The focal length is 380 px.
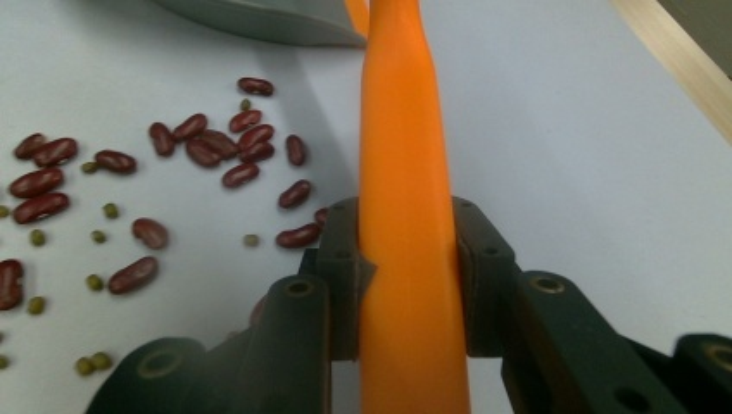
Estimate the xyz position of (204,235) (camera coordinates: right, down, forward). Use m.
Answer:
(-0.059, 0.010, 0.138)

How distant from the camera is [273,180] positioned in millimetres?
154

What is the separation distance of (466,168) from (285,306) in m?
0.13

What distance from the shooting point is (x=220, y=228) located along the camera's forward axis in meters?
0.14

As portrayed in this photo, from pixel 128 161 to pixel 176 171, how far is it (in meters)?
0.02

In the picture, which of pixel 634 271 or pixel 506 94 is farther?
pixel 506 94

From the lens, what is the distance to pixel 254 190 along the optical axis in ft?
0.49

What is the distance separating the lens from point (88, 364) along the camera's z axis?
4.40 inches

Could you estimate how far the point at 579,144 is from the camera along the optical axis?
19.9cm

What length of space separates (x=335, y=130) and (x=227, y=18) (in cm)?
7.3

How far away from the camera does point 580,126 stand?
20.5 cm

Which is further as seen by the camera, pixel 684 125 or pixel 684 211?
pixel 684 125

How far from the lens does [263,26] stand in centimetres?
17.7

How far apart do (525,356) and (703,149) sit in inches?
9.30

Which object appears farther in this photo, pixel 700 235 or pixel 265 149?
pixel 700 235

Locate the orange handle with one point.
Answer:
(406, 225)

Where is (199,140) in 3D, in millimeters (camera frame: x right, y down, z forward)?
(-67, -27, 152)

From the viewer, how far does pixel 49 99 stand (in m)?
0.15
